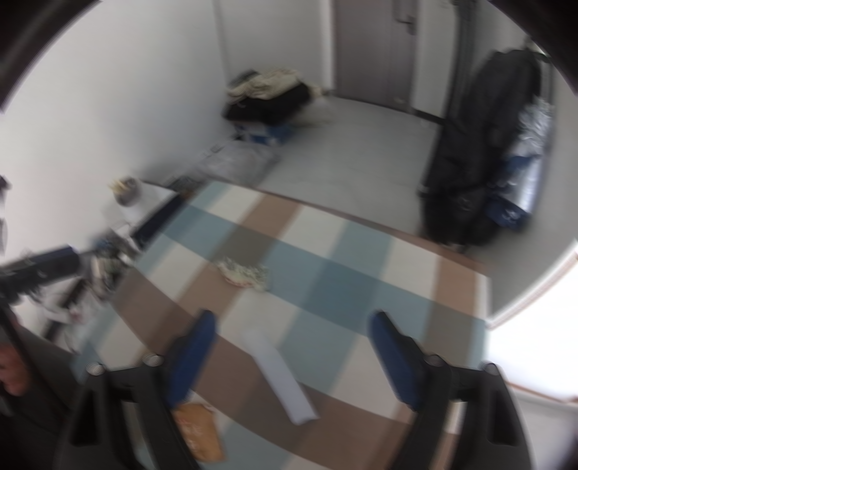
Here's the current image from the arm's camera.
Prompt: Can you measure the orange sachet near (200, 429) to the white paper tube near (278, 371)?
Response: 3.8 inches

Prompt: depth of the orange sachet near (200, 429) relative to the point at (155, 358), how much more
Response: 2.6 inches

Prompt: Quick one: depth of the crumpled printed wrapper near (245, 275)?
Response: 8.6 inches

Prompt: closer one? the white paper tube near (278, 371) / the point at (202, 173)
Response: The white paper tube near (278, 371)

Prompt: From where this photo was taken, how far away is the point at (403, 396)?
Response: 2.3 inches

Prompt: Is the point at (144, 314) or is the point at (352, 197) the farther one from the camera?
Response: The point at (352, 197)

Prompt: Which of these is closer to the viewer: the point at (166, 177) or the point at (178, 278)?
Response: The point at (178, 278)

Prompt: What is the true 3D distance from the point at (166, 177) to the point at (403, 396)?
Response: 48.5 inches

